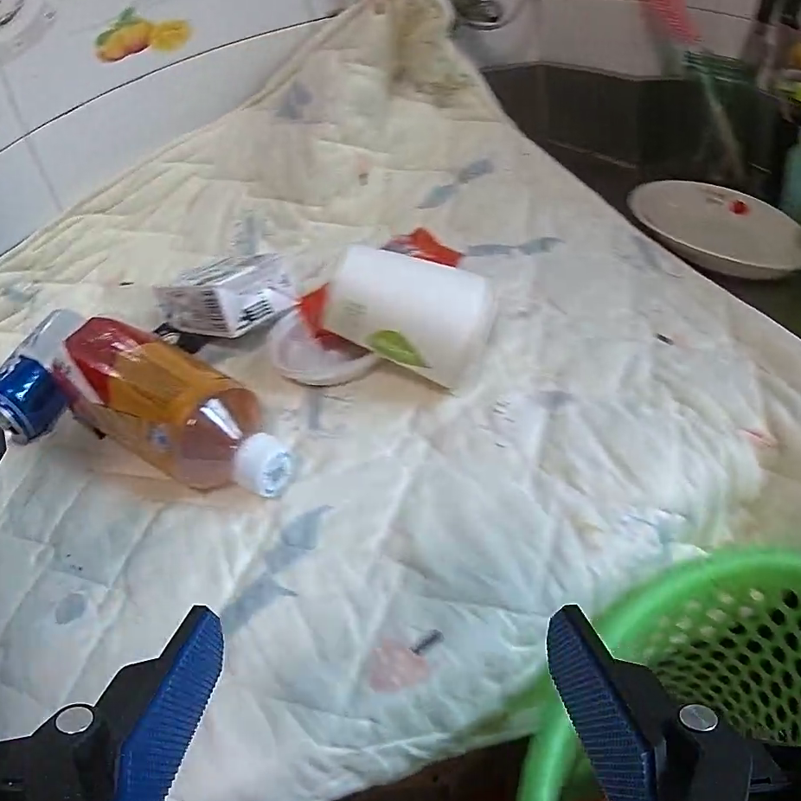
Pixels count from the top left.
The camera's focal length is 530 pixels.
> Which is farther away in this picture, the white plate @ (726,232) or the green basket @ (773,637)?
The white plate
> wondering how long the white paper cup is
(in millimeters)
87 mm
> Which sits further from the lens, the can @ (24,400) or the white paper cup?
The can
> how far is the white paper cup @ (423,314) from the white plate @ (726,232) in real life
(in millimeters)
364 mm
